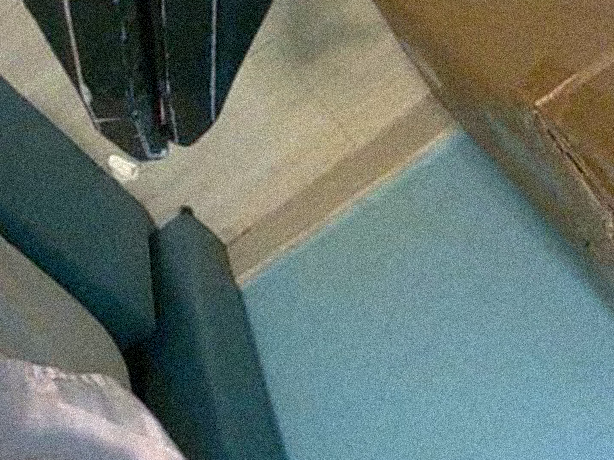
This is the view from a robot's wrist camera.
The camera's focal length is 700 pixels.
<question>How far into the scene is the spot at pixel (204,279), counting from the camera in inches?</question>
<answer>29.3 inches</answer>
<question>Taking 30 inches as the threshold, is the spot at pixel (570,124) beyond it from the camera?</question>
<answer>no</answer>
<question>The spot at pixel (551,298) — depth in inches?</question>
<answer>23.4 inches</answer>
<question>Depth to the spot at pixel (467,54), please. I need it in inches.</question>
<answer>18.9 inches</answer>
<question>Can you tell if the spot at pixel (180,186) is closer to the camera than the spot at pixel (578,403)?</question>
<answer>no</answer>
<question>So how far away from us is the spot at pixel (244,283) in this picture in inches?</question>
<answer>32.8 inches</answer>
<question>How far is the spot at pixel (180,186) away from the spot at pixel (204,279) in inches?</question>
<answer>5.1 inches</answer>
